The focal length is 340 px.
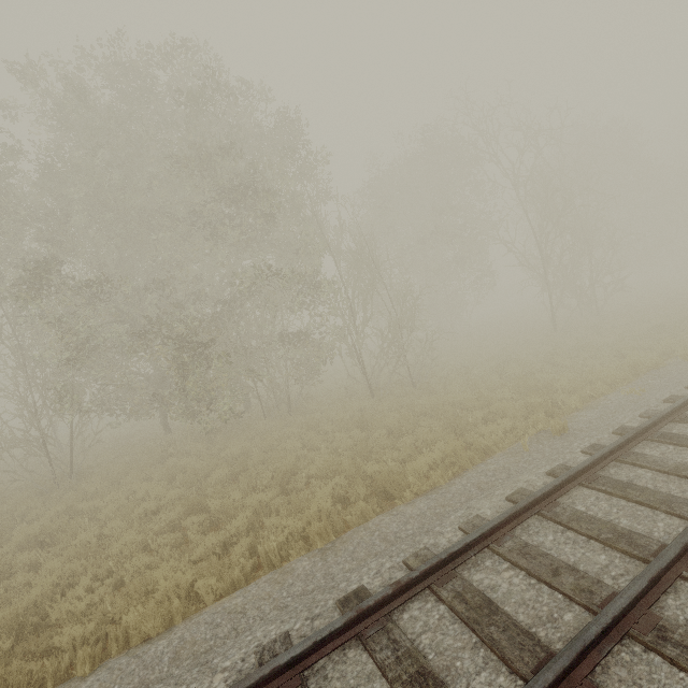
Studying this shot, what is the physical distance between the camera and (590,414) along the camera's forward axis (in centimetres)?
809

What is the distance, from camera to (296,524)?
638cm

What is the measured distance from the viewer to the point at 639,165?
104 ft

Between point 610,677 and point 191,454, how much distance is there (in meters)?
12.8

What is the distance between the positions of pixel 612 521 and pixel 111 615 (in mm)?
7201

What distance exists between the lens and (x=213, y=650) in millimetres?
4078

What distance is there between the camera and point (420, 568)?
410cm

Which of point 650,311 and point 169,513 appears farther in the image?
point 650,311

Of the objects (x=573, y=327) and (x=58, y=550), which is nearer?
(x=58, y=550)

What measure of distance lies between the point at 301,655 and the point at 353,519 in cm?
323

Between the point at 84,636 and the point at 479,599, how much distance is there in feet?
19.5

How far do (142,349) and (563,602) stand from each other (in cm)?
1563

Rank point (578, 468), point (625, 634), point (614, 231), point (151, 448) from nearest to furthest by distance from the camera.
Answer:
point (625, 634)
point (578, 468)
point (151, 448)
point (614, 231)

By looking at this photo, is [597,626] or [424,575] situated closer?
[597,626]

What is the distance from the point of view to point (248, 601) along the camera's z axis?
15.5ft

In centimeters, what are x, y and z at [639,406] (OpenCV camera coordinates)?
(648, 138, 755)

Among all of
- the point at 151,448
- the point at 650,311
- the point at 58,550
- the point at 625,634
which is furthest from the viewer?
the point at 650,311

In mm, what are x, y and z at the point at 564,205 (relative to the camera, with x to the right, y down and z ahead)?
(11800, -7379, 18375)

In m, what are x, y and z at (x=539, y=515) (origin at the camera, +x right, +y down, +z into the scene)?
(2.75, 2.42, 4.85)

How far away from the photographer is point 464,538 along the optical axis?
4426 mm

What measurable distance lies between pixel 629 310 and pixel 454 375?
15029 millimetres

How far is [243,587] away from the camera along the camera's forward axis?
18.4ft

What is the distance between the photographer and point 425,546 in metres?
4.69
